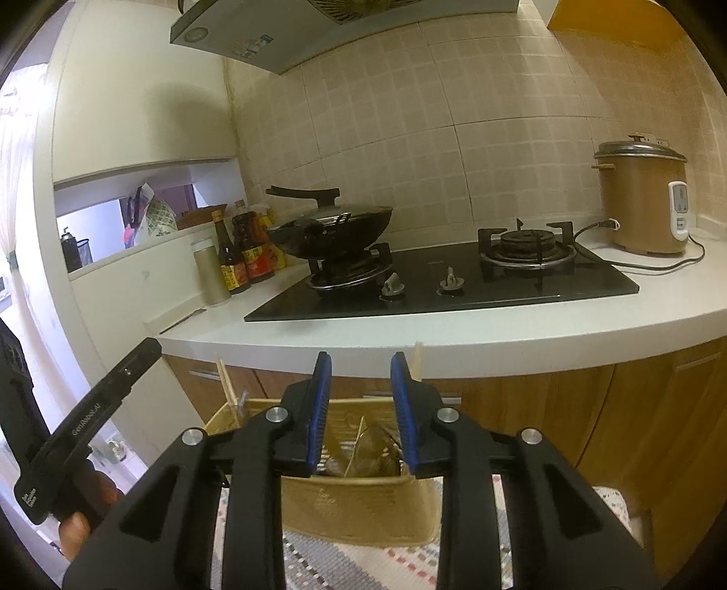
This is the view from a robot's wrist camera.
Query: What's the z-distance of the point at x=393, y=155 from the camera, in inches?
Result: 31.1 inches
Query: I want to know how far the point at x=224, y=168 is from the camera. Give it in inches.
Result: 38.7 inches
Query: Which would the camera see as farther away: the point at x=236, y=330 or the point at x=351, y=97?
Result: the point at x=351, y=97
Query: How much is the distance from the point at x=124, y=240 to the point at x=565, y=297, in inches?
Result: 50.5 inches
